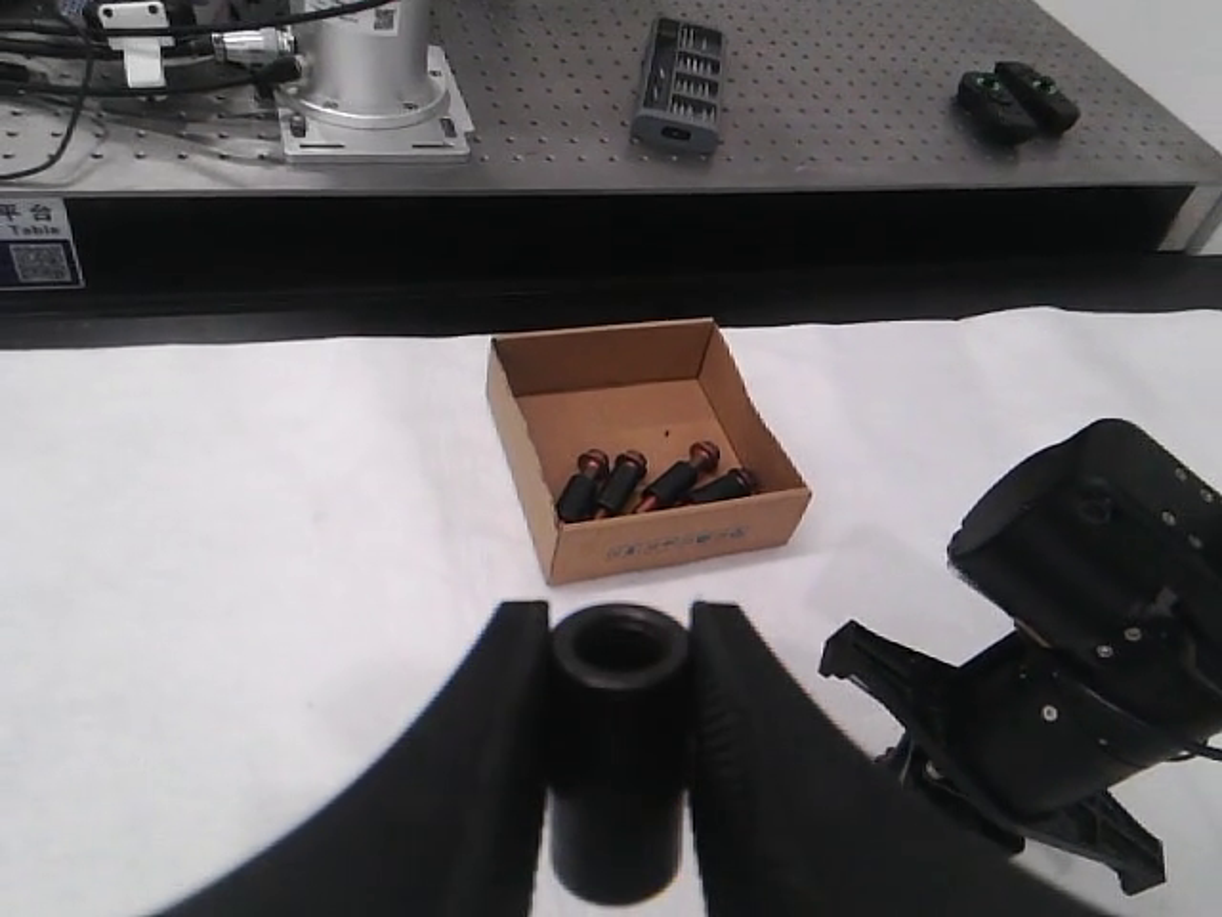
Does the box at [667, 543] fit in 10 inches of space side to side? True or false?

True

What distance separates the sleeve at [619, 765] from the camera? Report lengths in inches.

4.1 inches

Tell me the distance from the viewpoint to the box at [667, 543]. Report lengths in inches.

20.3 inches

